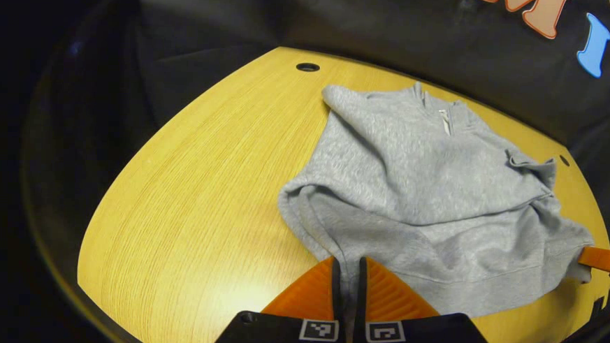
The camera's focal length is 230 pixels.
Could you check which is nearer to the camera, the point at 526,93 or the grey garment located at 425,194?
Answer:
The grey garment located at 425,194.
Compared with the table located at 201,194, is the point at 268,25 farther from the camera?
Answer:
Yes.
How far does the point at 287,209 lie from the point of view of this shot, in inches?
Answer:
Approximately 8.1 inches.
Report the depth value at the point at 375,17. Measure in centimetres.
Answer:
Approximately 35.9 centimetres.
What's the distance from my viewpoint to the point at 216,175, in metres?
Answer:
Approximately 0.244 metres.
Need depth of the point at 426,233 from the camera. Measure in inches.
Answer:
Approximately 7.4 inches.
